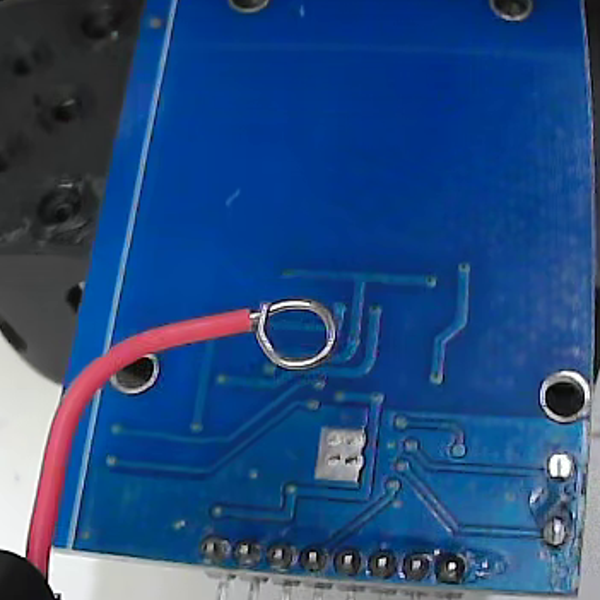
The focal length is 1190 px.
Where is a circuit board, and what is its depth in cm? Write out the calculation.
Position in the image: (366, 159)
Endpoints: (96, 241), (593, 277)
Size in pixels = sqrt((593 - 96)**2 + (277 - 241)**2) = 498 px
True size ~ 8.3 cm
Depth = focal length * true size / size in pixels = 1190 * 8.3 / 498 = 19.8 cm
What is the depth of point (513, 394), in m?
0.17
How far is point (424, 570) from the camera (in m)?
0.16
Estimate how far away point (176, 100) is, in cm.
20.7
